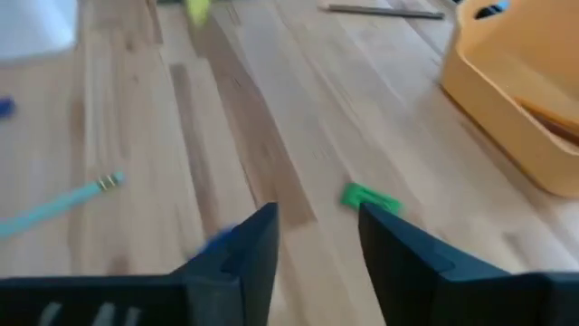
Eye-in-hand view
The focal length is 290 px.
What is the forward (approach-axis) distance from the jaw tips to the blue pen at (16, 225)? Roughly 101 millimeters.
Lateral offset, tool tip to the yellow bin at (511, 62)? Right by 249 millimeters.
does the gripper need to shift right to line up with the blue pen at (16, 225)
Yes or no? No.
Advance the TCP 220 millimeters along its approach direction: would it remain short of the yellow bin at (511, 62)? Yes or no? Yes.
